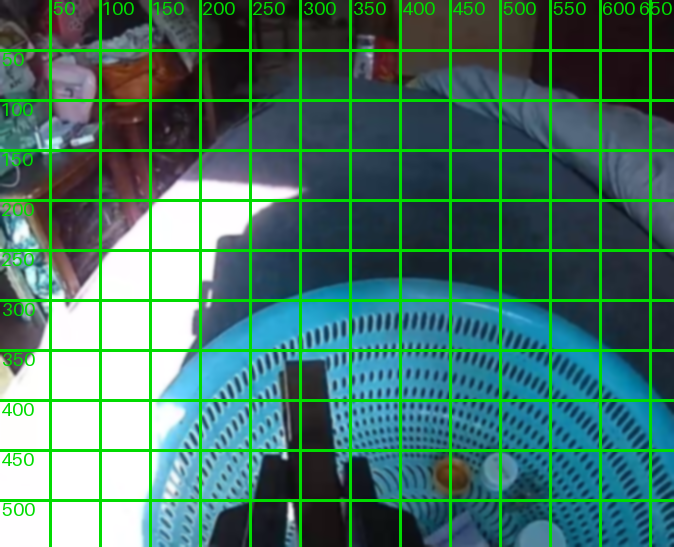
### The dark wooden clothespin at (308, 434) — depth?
12.6 cm

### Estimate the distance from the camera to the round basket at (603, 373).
29.3 cm

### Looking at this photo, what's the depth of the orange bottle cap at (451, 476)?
32.2 cm

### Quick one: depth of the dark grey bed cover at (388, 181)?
70.2 cm

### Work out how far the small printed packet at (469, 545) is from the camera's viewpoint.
26.7 cm

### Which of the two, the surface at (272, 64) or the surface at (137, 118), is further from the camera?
The surface at (272, 64)

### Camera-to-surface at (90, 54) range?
118.5 cm

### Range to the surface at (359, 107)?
96.3 cm

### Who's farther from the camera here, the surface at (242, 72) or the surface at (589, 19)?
The surface at (242, 72)

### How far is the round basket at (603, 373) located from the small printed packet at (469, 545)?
15.4 cm

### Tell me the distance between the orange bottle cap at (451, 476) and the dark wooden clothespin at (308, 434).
24.3 cm

